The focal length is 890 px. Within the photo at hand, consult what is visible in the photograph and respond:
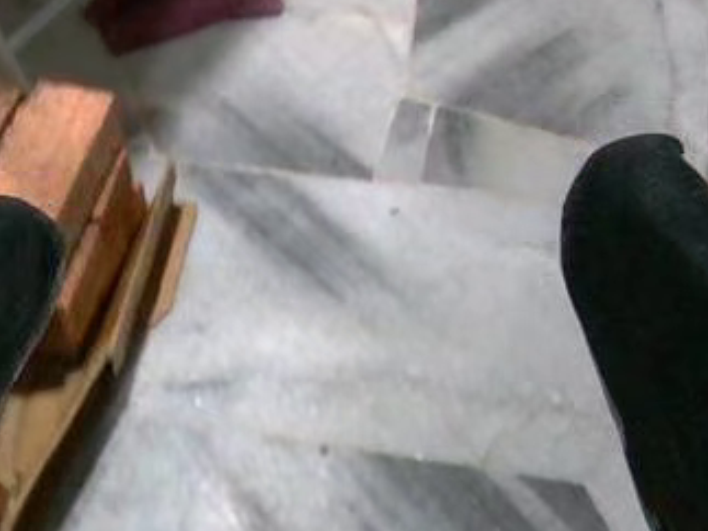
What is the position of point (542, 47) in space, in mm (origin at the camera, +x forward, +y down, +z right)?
(1096, -264, 224)

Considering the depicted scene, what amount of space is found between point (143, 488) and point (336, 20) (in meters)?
0.62

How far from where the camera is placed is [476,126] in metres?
1.03

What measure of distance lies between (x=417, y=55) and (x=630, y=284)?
1020 millimetres

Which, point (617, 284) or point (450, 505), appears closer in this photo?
point (617, 284)

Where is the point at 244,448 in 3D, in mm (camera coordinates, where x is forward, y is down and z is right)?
(818, 166, -102)

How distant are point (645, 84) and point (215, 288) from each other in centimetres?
55.5

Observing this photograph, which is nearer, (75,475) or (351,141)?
(75,475)

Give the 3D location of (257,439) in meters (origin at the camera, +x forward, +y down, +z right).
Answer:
(0.824, 0.159, -0.090)

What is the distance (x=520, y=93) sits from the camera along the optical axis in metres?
1.06

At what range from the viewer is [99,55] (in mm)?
1063

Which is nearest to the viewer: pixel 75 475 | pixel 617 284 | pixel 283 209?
pixel 617 284

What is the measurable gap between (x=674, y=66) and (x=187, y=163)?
579mm

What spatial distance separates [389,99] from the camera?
1.04 meters

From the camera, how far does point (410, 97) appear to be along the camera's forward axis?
104.6 centimetres

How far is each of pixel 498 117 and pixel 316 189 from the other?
23.1cm

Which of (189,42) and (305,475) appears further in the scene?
(189,42)

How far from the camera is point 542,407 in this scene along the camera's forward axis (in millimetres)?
856

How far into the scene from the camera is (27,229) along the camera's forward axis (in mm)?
95

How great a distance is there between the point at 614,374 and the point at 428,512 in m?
0.73

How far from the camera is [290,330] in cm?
88.1

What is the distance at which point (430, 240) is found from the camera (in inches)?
37.15

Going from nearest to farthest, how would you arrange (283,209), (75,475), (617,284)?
1. (617,284)
2. (75,475)
3. (283,209)
